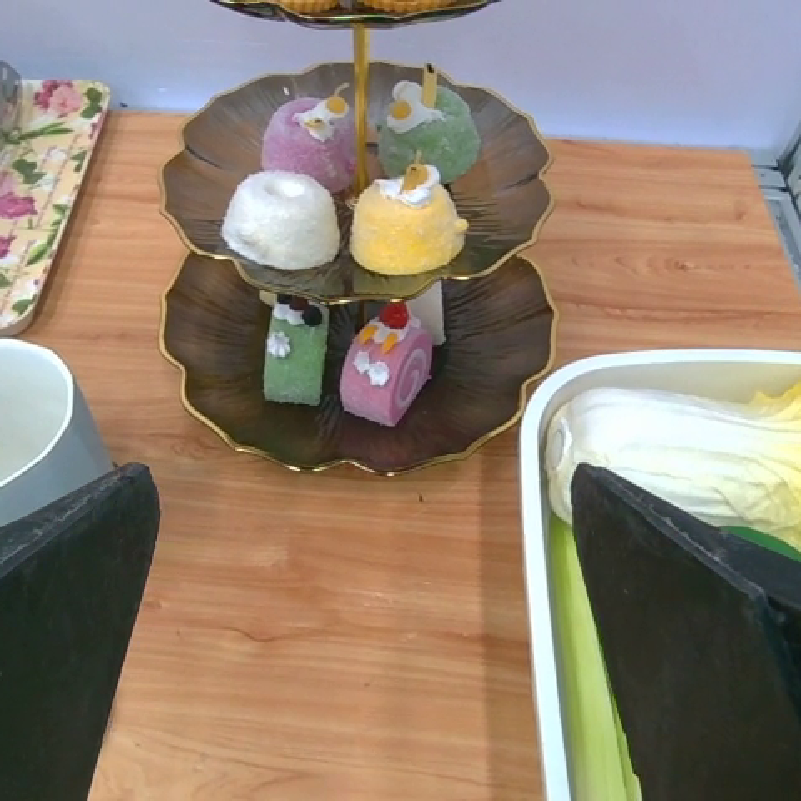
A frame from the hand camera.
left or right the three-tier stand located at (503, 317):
Right.
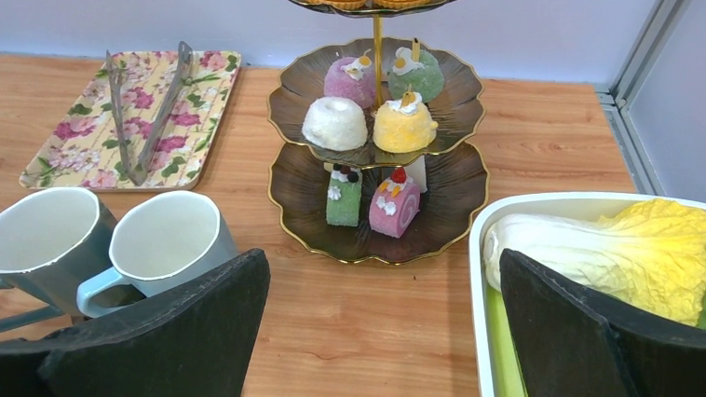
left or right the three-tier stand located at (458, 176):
Right.
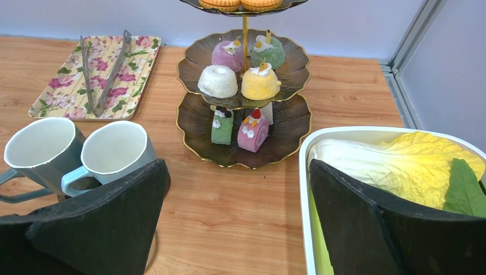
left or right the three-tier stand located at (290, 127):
Right.
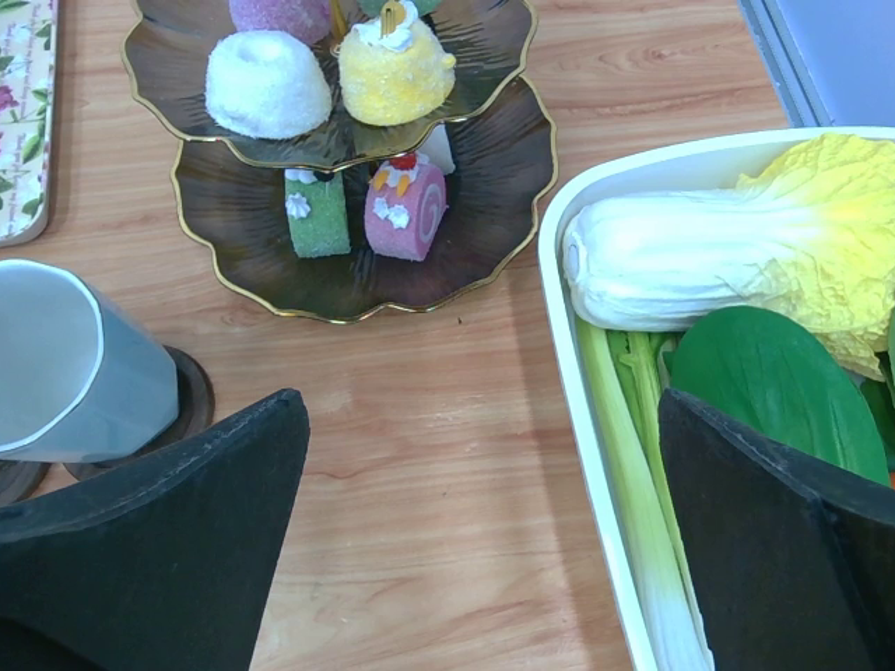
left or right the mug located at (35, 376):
Left.
